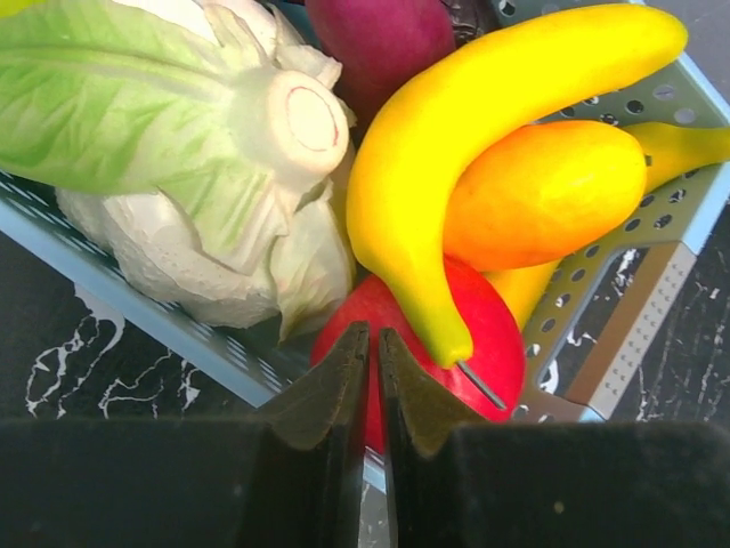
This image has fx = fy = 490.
I'm trying to figure out if the spot at (488, 314) or the spot at (194, 402) is closer to the camera. Which?

the spot at (488, 314)

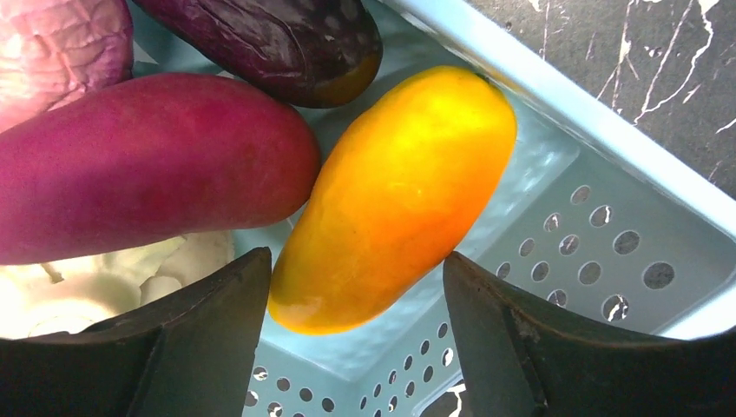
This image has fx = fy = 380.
I'm trying to figure out if the spot at (377, 395) or the spot at (676, 78) is closer to the camera. Which?

the spot at (676, 78)

